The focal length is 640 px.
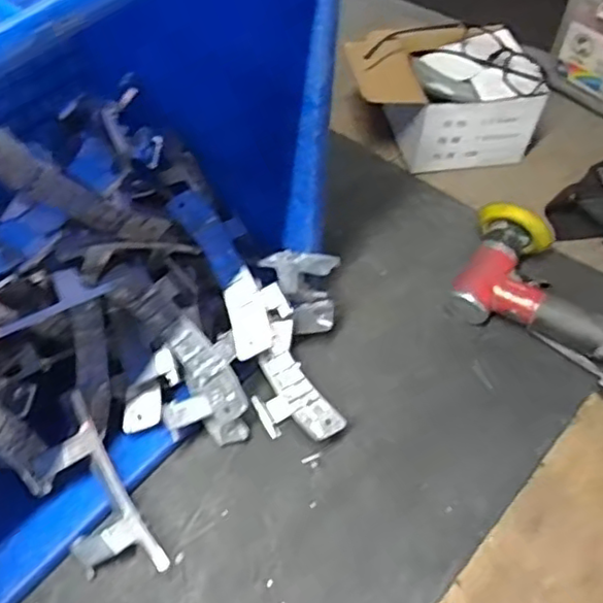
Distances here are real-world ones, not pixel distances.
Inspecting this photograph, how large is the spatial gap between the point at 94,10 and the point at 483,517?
46.4 centimetres

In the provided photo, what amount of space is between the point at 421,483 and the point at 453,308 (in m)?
0.177

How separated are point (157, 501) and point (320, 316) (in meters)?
0.210

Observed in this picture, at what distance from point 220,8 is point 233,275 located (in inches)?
8.56

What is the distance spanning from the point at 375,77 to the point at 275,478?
446 millimetres

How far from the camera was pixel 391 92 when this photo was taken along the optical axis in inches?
28.18

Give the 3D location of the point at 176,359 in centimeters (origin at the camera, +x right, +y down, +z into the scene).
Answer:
(-10.2, 4.5, 51.1)

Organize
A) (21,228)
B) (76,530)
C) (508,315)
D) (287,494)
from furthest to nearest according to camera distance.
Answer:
(508,315) > (287,494) > (76,530) > (21,228)

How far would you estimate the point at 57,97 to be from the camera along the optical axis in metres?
0.565

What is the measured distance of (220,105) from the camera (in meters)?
0.542

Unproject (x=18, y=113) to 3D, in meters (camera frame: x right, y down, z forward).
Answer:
(-0.265, -0.175, 0.558)

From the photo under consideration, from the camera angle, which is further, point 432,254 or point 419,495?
point 432,254

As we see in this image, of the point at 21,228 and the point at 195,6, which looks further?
the point at 195,6

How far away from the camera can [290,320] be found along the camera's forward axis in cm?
57.3

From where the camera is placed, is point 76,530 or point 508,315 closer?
point 76,530

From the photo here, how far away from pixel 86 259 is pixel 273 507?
250 millimetres

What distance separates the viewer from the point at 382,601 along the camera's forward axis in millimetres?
500

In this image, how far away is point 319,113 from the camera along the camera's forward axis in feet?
1.468

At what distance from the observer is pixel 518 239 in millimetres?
673

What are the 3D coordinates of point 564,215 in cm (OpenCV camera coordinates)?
(27.3, -9.4, 72.8)

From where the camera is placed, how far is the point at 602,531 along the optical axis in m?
0.534

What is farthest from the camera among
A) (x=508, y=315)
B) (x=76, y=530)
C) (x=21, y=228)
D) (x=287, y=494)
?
(x=508, y=315)

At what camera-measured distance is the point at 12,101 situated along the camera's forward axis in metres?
0.551
